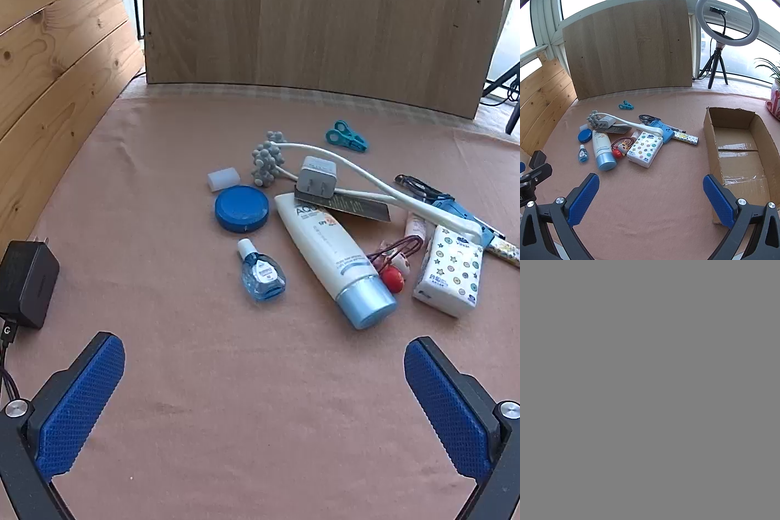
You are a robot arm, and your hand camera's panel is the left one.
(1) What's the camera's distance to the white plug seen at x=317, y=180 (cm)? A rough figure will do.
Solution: 31 cm
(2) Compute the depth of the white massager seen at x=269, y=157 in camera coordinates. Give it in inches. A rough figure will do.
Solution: 12 in
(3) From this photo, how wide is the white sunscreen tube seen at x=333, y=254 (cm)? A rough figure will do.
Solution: 4 cm
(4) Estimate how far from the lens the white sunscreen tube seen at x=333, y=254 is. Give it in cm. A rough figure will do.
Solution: 26 cm
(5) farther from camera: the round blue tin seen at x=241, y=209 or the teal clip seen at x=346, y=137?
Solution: The teal clip
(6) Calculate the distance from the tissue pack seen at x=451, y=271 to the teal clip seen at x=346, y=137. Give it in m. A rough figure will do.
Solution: 0.20 m
